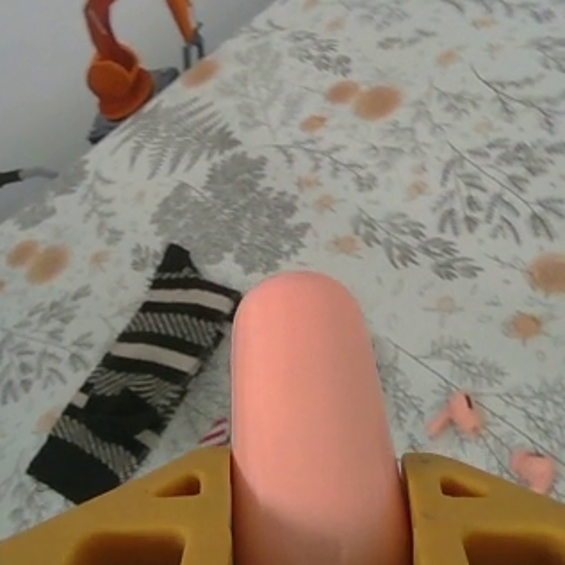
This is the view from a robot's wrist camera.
<question>Can u tell how long the black-and-white striped sock is
(in mm) A rough figure will do.</question>
<answer>The real-world length of the black-and-white striped sock comes to approximately 164 mm.</answer>
<question>Which sits in front relative to the camera, the black-and-white striped sock or the case?</question>
<answer>Between the black-and-white striped sock and the case, the one that comes first in depth is the case.</answer>
